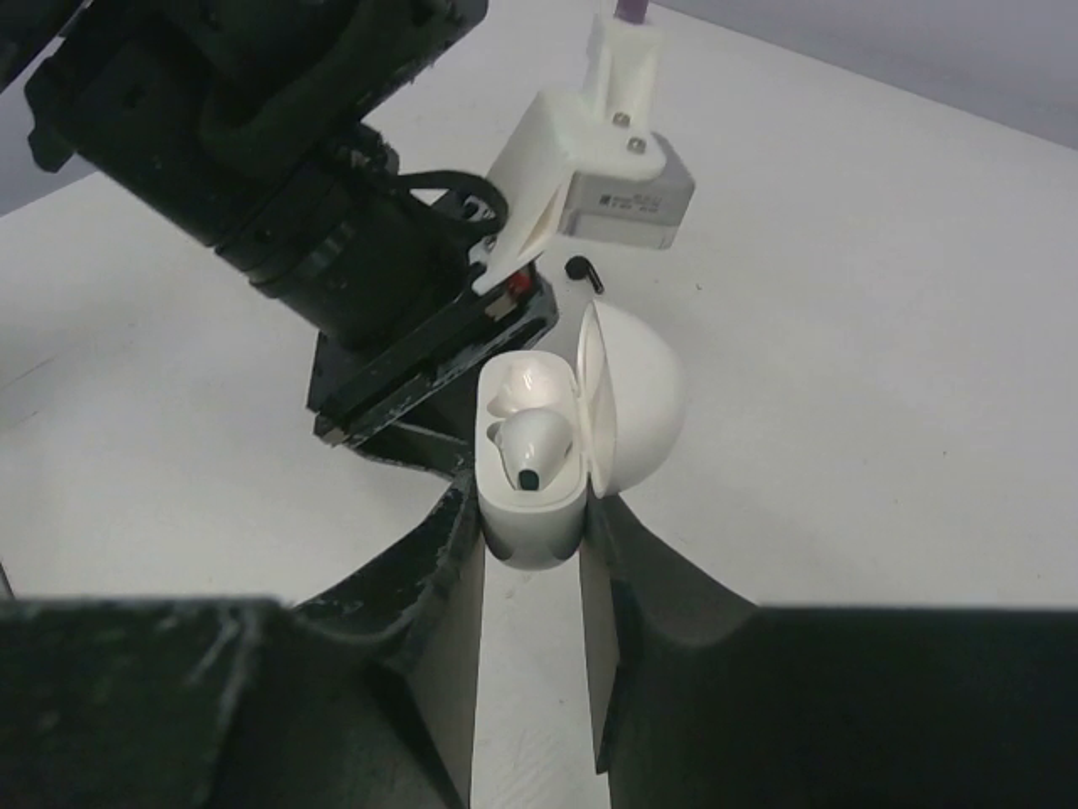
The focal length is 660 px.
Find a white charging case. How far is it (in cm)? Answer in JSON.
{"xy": [624, 400], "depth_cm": 11.0}
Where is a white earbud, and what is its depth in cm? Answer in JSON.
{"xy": [533, 439], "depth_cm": 11.6}
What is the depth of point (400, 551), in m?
0.098
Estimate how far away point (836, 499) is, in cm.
33.0
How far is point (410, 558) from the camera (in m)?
0.095
